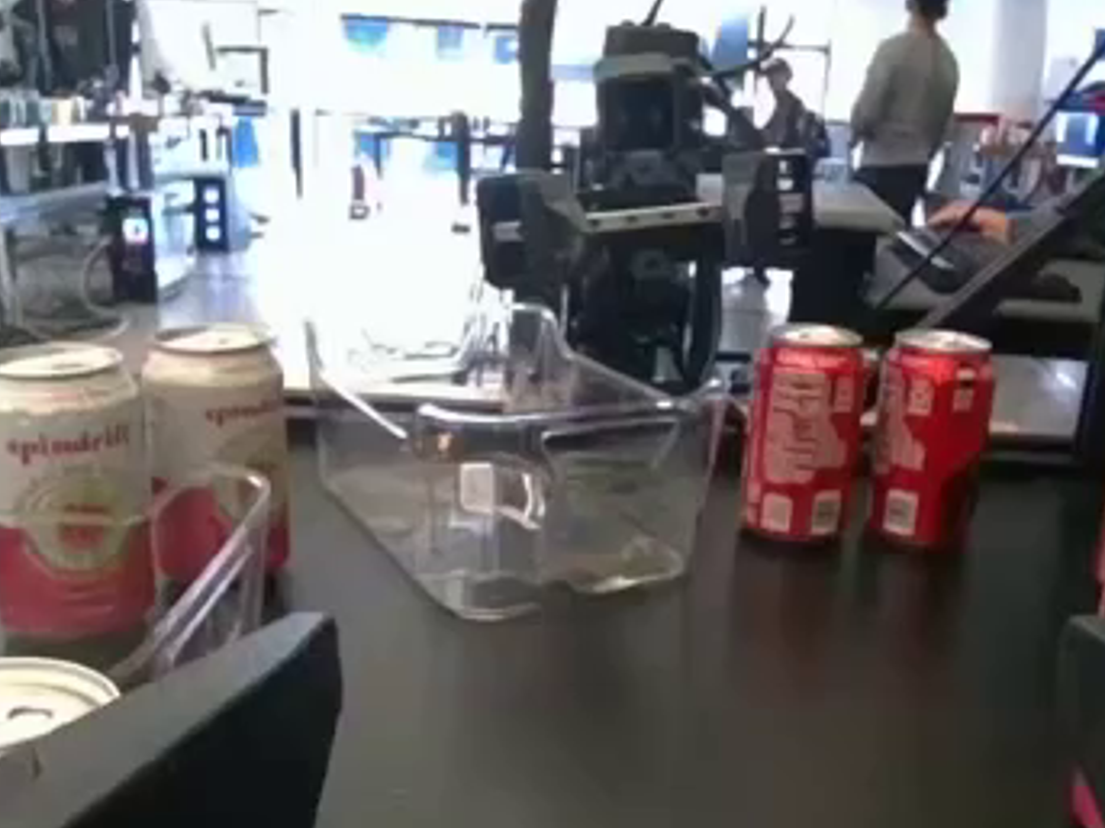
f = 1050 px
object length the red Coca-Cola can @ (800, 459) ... 4.6 in.
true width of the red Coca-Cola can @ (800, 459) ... 2.4 in.
